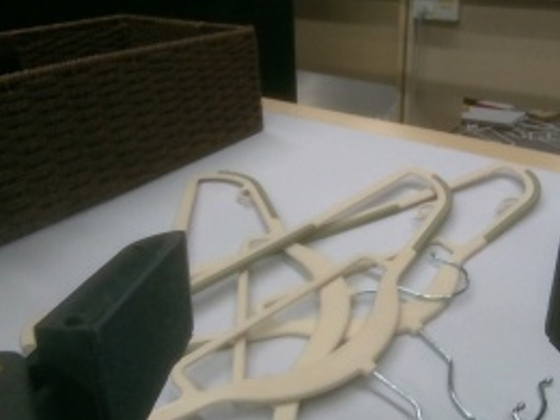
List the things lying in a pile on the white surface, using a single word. Hangers
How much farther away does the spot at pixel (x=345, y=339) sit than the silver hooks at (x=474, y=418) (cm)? 5.6 centimetres
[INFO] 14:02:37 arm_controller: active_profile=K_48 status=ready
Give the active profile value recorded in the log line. The value is K_48
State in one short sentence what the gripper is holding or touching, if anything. The gripper does not appear to be holding anything.
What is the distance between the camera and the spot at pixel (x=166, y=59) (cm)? 46.1 centimetres
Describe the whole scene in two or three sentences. Several cream-coloured clothes hangers with metal hooks lie overlapping on a white tabletop. A dark brown woven basket sits behind them on the left, and dark gripper fingers show at the edges of the view. In the background there is a beige wall and some clutter at the right.
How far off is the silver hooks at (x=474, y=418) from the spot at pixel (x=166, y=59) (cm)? 40.0 centimetres
